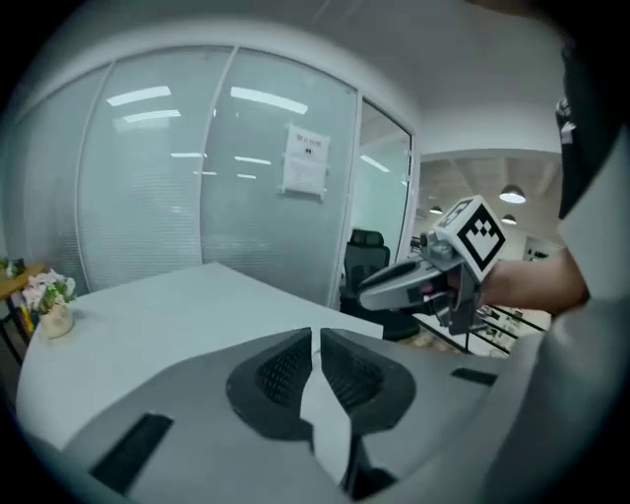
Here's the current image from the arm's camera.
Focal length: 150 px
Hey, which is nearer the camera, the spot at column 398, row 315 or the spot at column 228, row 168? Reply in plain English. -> The spot at column 228, row 168 sits closer.
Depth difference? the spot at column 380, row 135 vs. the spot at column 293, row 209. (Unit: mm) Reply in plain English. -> 217mm farther.
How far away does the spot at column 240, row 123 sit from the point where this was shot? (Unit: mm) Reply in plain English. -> Close to 743mm.
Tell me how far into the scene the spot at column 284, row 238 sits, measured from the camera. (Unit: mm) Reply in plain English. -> Roughly 1098mm.
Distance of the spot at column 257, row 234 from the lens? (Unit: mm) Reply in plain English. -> Estimated at 1004mm.
